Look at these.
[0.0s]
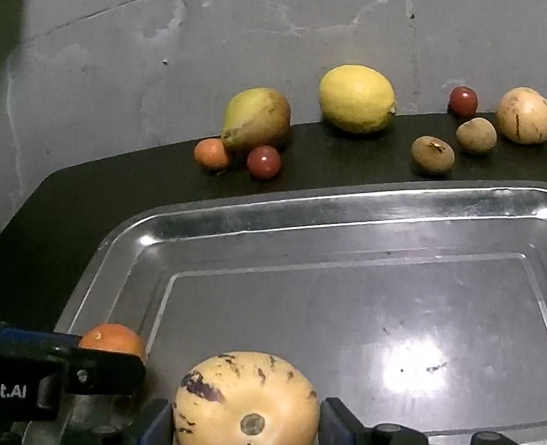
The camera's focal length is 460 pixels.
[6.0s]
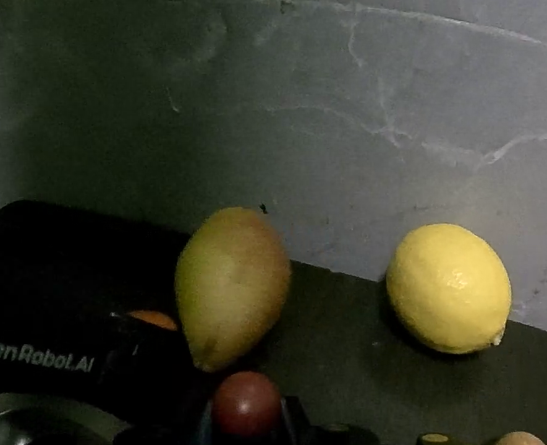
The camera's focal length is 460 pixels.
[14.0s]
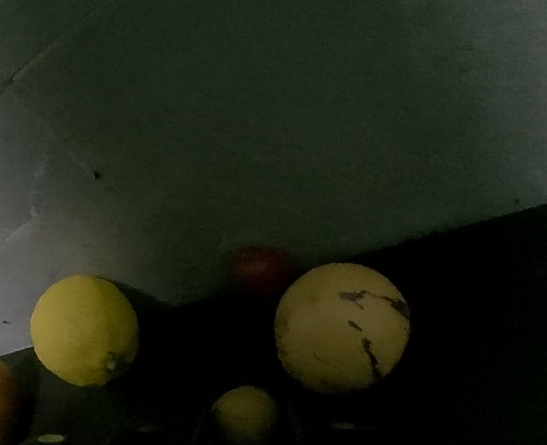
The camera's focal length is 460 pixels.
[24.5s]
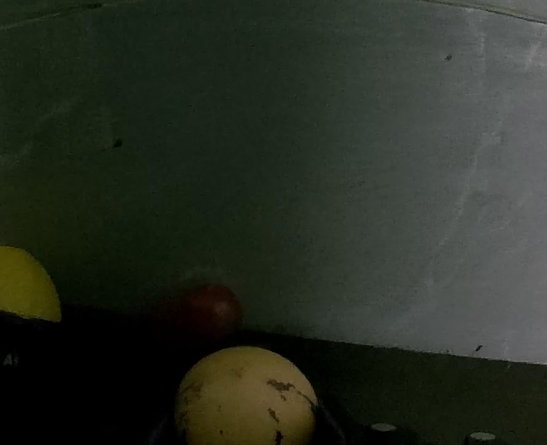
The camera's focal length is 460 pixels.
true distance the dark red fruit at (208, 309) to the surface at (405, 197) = 9 cm
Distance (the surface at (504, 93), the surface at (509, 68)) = 1 cm
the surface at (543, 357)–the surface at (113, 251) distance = 22 cm
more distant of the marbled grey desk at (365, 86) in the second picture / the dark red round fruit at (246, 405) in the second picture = The marbled grey desk
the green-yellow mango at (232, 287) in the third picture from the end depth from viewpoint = 18 cm
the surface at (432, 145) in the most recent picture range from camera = 16 cm
